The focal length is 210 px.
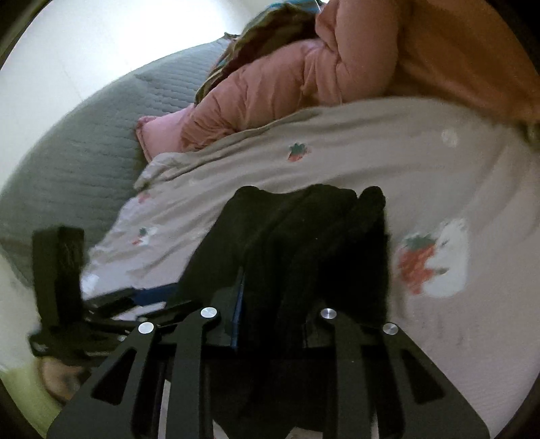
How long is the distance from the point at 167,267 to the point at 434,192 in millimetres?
429

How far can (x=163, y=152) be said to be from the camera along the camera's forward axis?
0.70 metres

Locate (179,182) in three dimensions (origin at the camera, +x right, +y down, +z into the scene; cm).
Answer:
(-27.1, -12.1, 57.8)

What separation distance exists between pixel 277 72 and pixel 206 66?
104.4 cm

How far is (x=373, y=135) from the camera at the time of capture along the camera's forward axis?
11.98 inches

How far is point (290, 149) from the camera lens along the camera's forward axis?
15.50 inches

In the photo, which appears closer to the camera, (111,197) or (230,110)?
(230,110)

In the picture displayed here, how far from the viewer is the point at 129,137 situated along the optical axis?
2.393 feet

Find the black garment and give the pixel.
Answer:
[304, 242]

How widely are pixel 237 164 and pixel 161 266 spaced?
0.898ft

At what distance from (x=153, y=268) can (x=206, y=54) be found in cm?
145.6

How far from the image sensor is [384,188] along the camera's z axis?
230mm

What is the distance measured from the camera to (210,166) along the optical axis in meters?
0.51

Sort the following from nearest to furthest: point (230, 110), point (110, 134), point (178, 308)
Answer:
1. point (178, 308)
2. point (230, 110)
3. point (110, 134)

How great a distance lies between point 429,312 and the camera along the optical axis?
12.5 centimetres

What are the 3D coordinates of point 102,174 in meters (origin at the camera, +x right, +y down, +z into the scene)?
(-0.696, -0.202, 0.645)

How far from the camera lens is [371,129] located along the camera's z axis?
1.037 feet

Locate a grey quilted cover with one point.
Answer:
(84, 142)

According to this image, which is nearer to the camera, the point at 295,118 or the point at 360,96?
the point at 360,96
